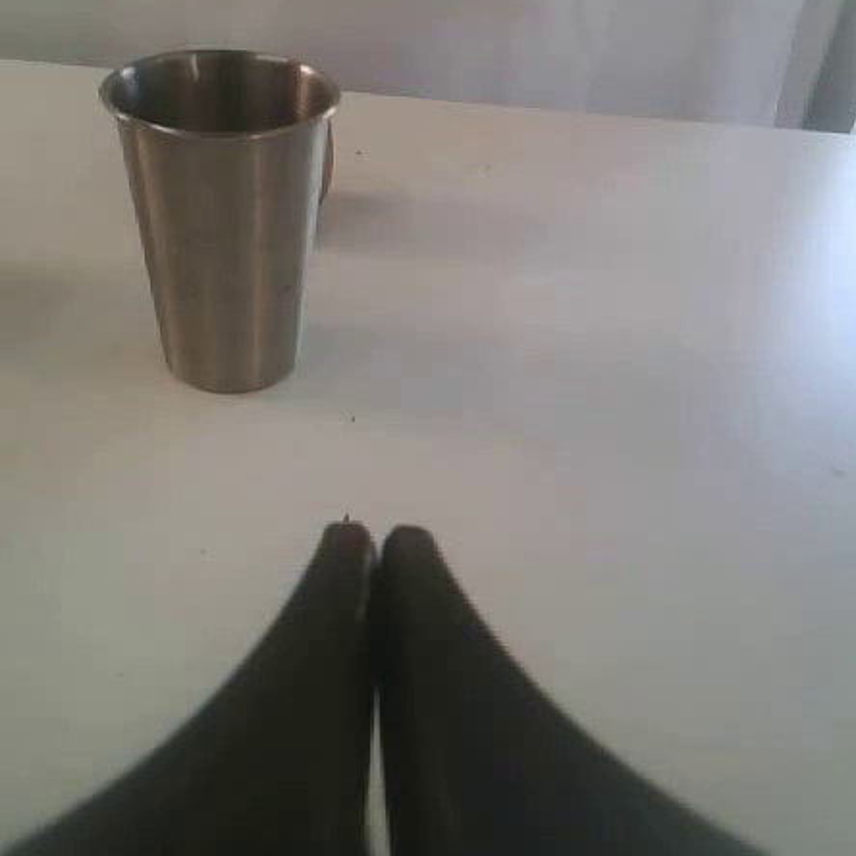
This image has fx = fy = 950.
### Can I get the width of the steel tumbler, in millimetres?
around 74 mm

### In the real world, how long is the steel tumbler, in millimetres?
around 137 mm

